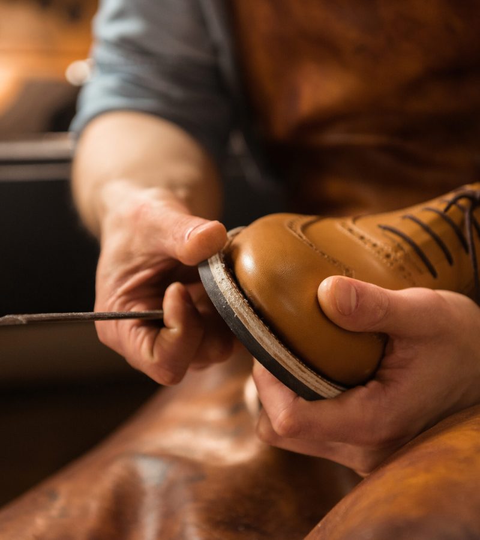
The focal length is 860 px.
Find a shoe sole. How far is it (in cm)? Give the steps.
Location: (260, 332)
Edges: (201, 263), (317, 399)
Apparent span = √((317 - 201)² + (399 - 263)²) = 179 px
Real span ≈ 9.5 cm
Depth = focal length × real span / apparent span = 860 × 9.5 / 179 = 45.6 cm
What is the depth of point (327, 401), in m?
0.469
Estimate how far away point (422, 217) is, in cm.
55.5
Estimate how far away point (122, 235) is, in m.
0.569
